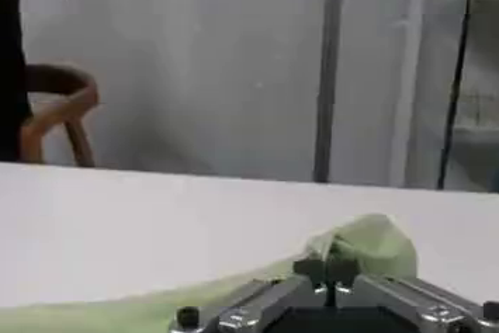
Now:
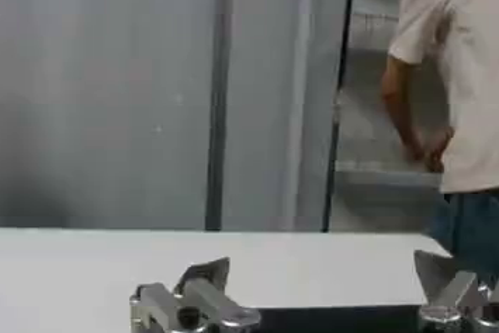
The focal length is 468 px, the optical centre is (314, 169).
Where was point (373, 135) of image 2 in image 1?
[491, 93]
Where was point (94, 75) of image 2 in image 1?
[213, 31]
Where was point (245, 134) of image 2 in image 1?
[355, 88]
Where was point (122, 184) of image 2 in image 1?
[238, 136]
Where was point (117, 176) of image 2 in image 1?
[233, 128]
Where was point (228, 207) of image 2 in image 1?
[336, 161]
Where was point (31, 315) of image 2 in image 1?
[190, 251]
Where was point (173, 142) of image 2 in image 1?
[285, 96]
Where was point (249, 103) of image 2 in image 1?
[360, 57]
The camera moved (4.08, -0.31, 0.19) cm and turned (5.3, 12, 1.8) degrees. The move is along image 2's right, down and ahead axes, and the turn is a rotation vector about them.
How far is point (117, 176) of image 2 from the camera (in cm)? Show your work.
Same point in image 1: (233, 128)
Lens distortion: small
Without the rotation = (233, 128) rotated by (-5.3, -12, -1.8) degrees = (126, 175)
Parallax in x = 126 - 117 = 9 px, too small to triangulate
Depth by eye ≈ 179.4 cm
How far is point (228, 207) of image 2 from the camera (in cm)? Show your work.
Same point in image 1: (336, 161)
Lens distortion: small
Without the rotation = (336, 161) rotated by (-5.3, -12, -1.8) degrees = (238, 206)
Parallax in x = 238 - 228 = 10 px
Pixels from centre = 238 - 314 = -76 px
Depth = (focal length * move right - pixels from centre * move ahead) / parallax = (468 * 4.08 - (-76) * 0.19) / 10 = (1909.44 - (-14.44)) / 10 = 1923.88 / 10 = 192.4 cm
